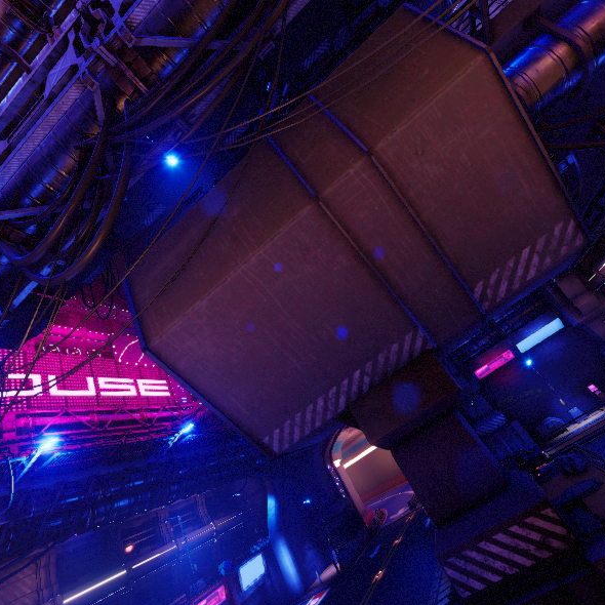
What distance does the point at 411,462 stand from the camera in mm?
8524

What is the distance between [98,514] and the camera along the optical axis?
1811cm

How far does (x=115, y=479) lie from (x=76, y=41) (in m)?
20.5

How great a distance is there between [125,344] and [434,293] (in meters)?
40.4

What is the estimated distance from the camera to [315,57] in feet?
42.1

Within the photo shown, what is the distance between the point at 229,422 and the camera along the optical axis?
9.35m

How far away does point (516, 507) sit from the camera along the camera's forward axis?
7.13 metres

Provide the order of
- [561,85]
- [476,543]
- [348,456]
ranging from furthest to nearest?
[348,456], [561,85], [476,543]

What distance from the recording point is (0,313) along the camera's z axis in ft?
30.0

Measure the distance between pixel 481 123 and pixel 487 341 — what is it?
3155cm

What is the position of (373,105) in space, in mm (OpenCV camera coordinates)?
(1579, -4378, 7152)

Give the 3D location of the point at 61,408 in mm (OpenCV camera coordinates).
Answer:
(-21106, 9238, 29111)

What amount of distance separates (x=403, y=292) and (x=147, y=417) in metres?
34.0

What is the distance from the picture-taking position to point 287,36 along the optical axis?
38.9ft

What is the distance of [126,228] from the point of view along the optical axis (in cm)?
1487

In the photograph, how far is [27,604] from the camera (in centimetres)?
2180

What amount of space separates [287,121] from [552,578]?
37.5 ft

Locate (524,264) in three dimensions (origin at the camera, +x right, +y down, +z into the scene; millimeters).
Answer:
(5324, -931, 7797)

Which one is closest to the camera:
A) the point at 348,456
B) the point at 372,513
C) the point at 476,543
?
the point at 476,543

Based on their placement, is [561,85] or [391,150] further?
[561,85]

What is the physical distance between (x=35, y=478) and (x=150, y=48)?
698 inches

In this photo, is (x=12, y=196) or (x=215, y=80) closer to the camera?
(x=215, y=80)

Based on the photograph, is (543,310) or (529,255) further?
(543,310)
